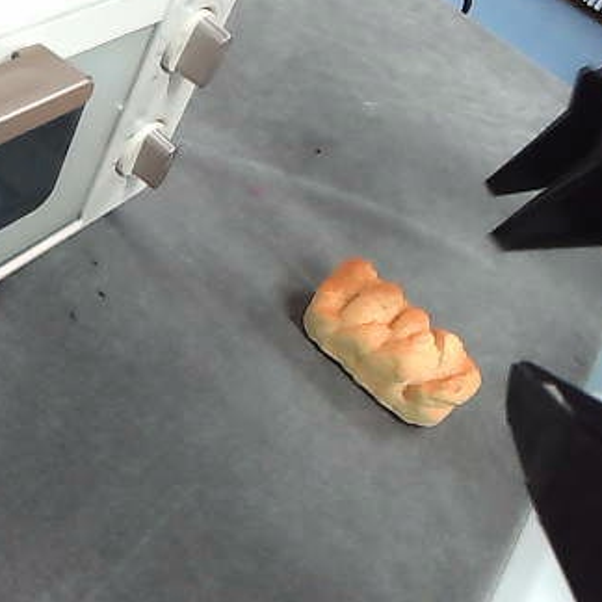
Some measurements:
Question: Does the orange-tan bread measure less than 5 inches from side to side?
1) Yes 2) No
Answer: 1) Yes

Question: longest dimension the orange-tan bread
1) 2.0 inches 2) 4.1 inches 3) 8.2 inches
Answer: 2) 4.1 inches

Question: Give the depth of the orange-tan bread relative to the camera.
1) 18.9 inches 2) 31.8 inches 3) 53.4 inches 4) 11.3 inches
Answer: 1) 18.9 inches

